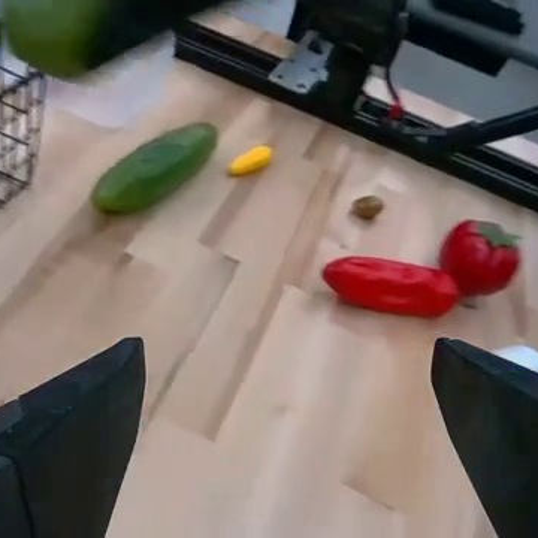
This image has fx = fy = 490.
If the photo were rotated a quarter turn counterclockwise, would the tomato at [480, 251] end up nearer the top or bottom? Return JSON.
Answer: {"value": "top"}
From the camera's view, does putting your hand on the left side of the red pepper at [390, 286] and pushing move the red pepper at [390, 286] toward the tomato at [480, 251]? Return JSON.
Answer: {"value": "yes"}
